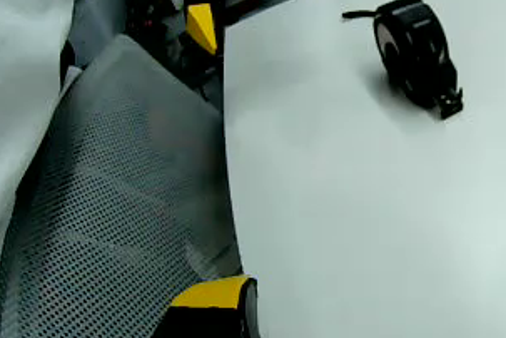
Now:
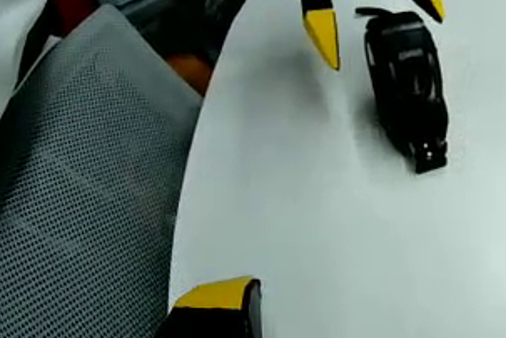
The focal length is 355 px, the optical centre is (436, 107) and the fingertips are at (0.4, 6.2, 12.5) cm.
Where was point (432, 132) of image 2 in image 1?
[445, 86]
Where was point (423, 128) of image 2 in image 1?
[437, 84]
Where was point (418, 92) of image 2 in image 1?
[434, 51]
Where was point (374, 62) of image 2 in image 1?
[391, 38]
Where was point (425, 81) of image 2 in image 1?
[437, 42]
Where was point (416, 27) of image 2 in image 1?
[419, 5]
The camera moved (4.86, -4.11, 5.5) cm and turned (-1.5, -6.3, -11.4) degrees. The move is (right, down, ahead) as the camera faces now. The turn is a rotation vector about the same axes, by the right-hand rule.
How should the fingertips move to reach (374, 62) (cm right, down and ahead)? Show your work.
Same point in image 1: (391, 38)
Lens distortion: small
Without the rotation = (391, 38) rotated by (1.5, 6.3, 11.4) degrees = (445, 25)
Disparity in x = 445 - 374 = 71 px
Pixels from centre = 445 - 436 = 9 px
Depth = (focal length · move right - pixels from centre · move ahead) / disparity = (355 · 4.86 - 9 · 5.5) / 71 = (1725.3 - 49.5) / 71 = 1675.8 / 71 = 23.6 cm
Right of the camera = (x - centre x) · depth / focal length = (374 - 436) · 23.6 / 355 = -4.1 cm
Down from the camera = (y - centre y) · depth / focal length = (62 - 107) · 23.6 / 355 = -3.0 cm
Offset = (right, down, depth) - fingertips = (-4.1, -3.0, 23.6) - (0.4, 6.2, 12.5) = (-4.5, -9.2, 11.1) cm
If I closed now, would that point be between the fingertips? no
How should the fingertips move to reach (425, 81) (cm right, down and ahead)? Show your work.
Same point in image 1: (437, 42)
Lens distortion: small
Without the rotation = (437, 42) rotated by (1.5, 6.3, 11.4) degrees = (490, 37)
Disparity in x = 490 - 425 = 65 px
Pixels from centre = 490 - 436 = 54 px
Depth = (focal length · move right - pixels from centre · move ahead) / disparity = (355 · 4.86 - 54 · 5.5) / 65 = (1725.3 - 297) / 65 = 1428.3 / 65 = 22.0 cm
Right of the camera = (x - centre x) · depth / focal length = (425 - 436) · 22.0 / 355 = -0.7 cm
Down from the camera = (y - centre y) · depth / focal length = (81 - 107) · 22.0 / 355 = -1.6 cm
Offset = (right, down, depth) - fingertips = (-0.7, -1.6, 22.0) - (0.4, 6.2, 12.5) = (-1.1, -7.8, 9.5) cm
If I closed now, would that point be between the fingertips? no
